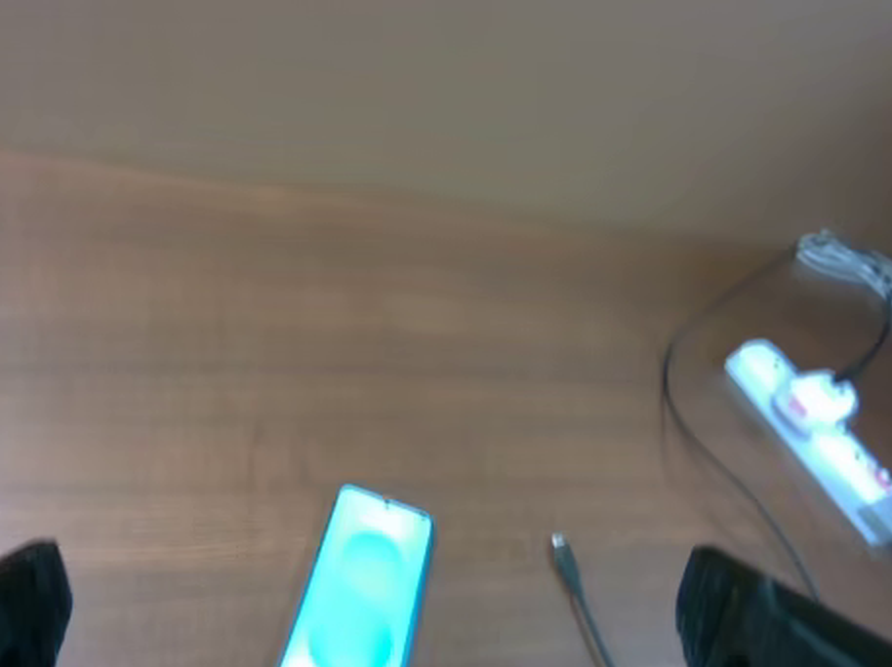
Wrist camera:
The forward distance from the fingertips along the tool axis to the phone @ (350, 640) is 18.4 cm.
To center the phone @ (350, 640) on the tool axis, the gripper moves 1.9 cm to the left and 23.9 cm down.
